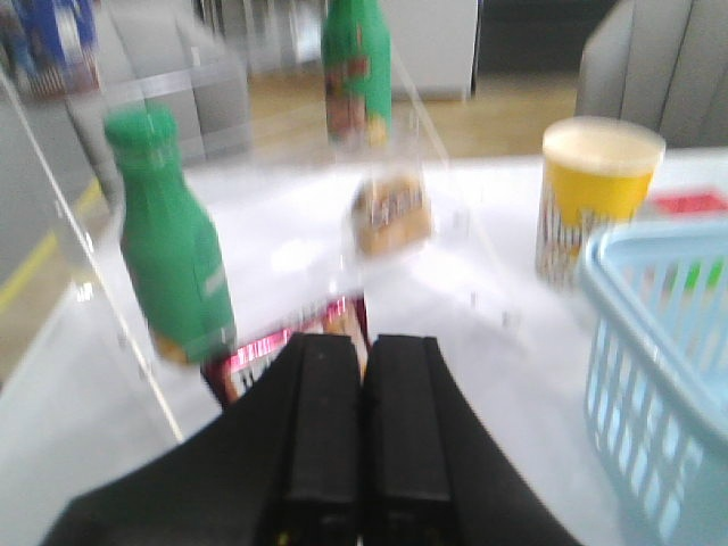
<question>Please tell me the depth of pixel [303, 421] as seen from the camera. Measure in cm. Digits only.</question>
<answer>8.5</answer>
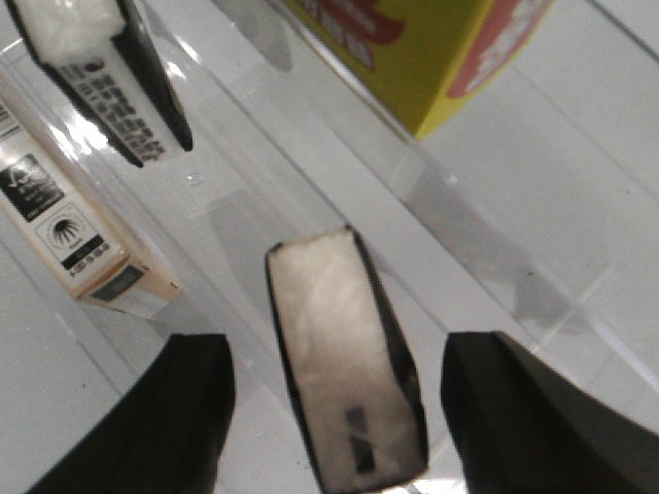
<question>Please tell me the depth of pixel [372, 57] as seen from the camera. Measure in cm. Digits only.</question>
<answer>11.7</answer>
